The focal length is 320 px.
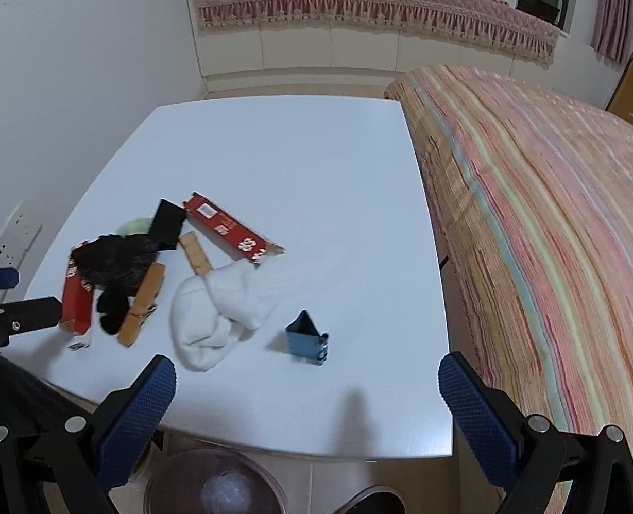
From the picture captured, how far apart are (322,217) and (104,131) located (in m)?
0.894

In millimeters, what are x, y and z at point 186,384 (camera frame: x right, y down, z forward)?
(-75, 74, 162)

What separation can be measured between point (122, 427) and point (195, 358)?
0.096m

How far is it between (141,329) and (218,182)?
0.149 metres

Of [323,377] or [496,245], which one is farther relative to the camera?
[496,245]

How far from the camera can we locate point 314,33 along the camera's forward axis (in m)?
1.282

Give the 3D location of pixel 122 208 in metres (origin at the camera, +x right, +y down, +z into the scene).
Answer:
(-0.182, -0.047, 0.257)

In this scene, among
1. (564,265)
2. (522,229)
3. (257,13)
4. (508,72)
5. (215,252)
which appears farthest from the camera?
(508,72)

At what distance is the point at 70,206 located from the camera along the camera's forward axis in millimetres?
638

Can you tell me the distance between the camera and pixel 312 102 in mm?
365

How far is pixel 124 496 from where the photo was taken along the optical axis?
443 millimetres

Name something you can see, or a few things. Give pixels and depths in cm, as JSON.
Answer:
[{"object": "blue box", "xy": [308, 340], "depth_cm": 15.3}, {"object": "tan wooden clip", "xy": [143, 306], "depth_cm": 18.3}, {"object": "pink bin", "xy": [218, 507], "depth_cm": 44.1}, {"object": "striped bed", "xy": [563, 244], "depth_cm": 33.4}, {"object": "socks", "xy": [218, 314], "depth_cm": 16.6}]

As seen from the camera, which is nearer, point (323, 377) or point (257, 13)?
point (323, 377)

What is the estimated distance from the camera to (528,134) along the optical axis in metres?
0.495

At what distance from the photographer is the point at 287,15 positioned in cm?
119.6

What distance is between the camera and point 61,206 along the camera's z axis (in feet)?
1.972

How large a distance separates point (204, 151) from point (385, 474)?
2.017 ft

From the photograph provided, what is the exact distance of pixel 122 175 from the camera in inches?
11.43
